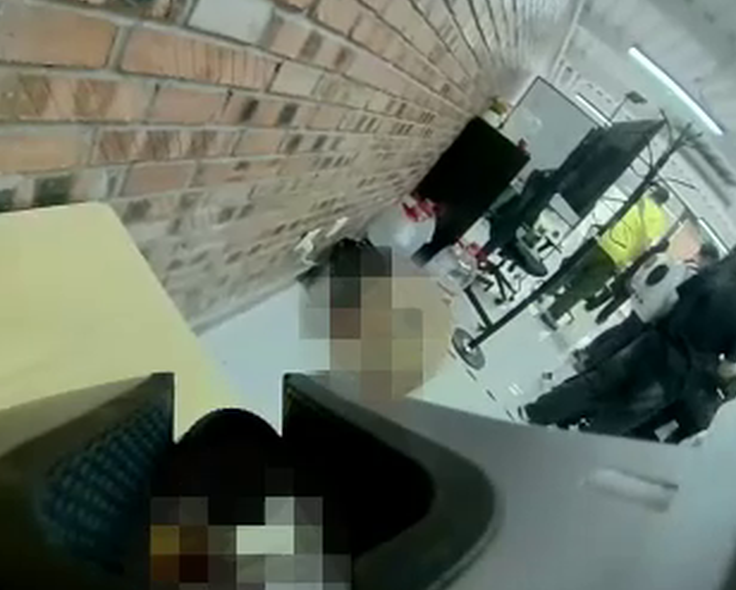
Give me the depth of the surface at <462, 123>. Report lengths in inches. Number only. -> 76.4
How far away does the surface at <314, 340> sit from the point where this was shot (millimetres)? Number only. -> 1569
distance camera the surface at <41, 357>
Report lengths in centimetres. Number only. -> 21.4
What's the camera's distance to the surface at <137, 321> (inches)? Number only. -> 11.7
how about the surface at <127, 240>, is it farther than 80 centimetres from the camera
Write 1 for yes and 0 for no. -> 0
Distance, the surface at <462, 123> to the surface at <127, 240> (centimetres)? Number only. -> 199.9
